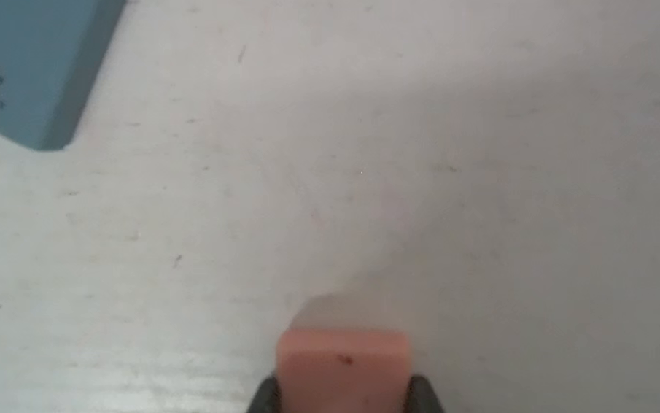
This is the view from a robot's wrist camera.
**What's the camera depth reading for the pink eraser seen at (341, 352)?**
around 8.7 cm

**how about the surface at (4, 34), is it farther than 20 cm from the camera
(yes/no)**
no

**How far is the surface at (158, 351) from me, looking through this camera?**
around 9.7 cm

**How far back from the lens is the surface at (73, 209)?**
around 9.3 cm

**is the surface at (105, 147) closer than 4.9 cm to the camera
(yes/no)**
no

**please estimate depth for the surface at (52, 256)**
around 9.5 cm

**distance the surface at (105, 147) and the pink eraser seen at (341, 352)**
around 5.5 cm

